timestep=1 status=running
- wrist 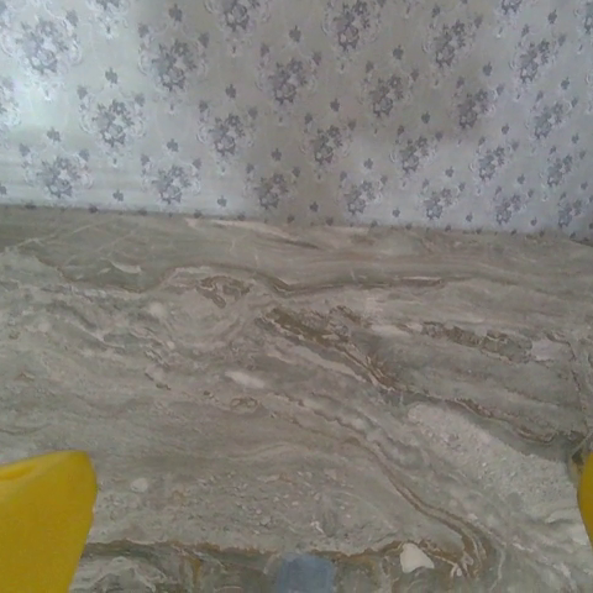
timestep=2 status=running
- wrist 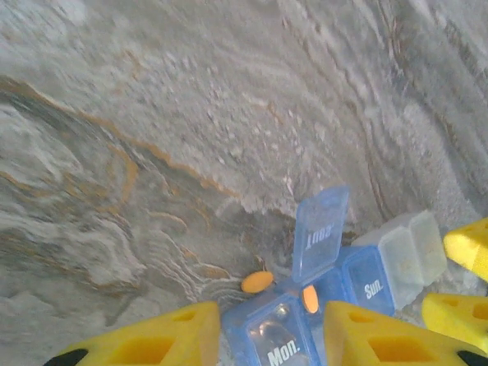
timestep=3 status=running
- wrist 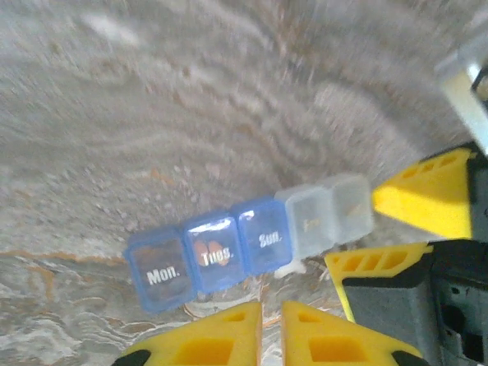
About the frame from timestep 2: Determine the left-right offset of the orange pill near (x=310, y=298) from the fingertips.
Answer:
The side offset from the fingertips to the orange pill near (x=310, y=298) works out to 0.019 m to the right.
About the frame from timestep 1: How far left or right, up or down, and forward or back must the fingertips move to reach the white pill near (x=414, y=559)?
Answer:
The fingertips will meet the white pill near (x=414, y=559) after a gripper-frame move of 0.051 m to the right, 0.209 m down and 0.135 m forward.
